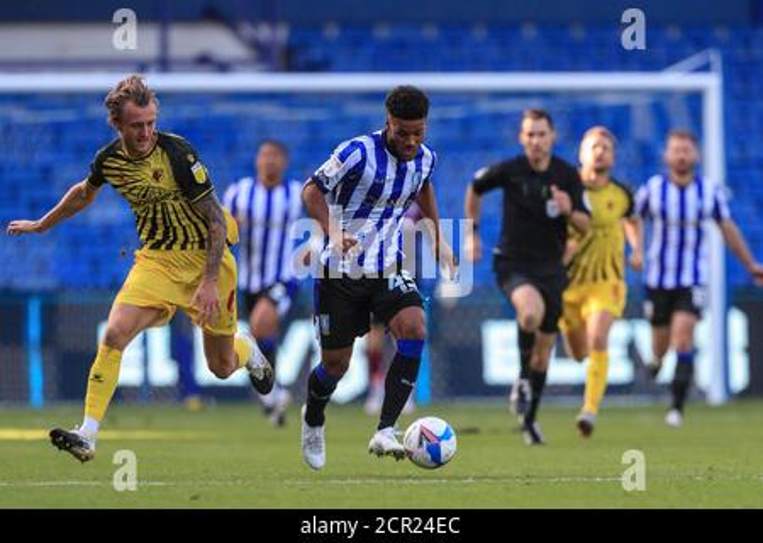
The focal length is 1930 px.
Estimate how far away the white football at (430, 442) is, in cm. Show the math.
Edges: (402, 442), (457, 442)
Actual span ≈ 26.3 cm
Span in the image = 457 − 402 = 55 px
Depth = focal length × actual span ÷ span in the image = 1930 × 26.3 ÷ 55 = 922.9 cm
